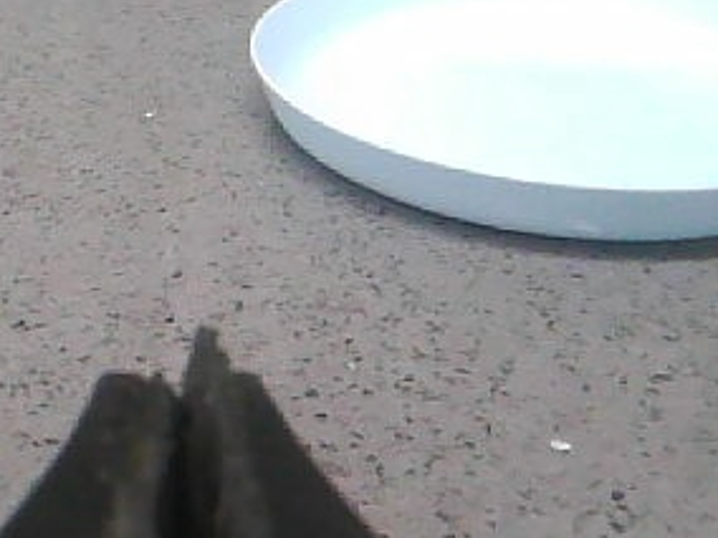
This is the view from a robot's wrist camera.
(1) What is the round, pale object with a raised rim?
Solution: It appears to be a shallow plate or dish.
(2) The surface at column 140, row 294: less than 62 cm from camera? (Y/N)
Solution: Y.
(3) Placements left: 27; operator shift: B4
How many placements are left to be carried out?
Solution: There are 27 placements left.
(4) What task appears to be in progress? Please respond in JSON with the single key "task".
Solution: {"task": "unclear; the gripper is above a speckled surface near a pale dish"}
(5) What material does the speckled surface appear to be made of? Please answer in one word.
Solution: Stone
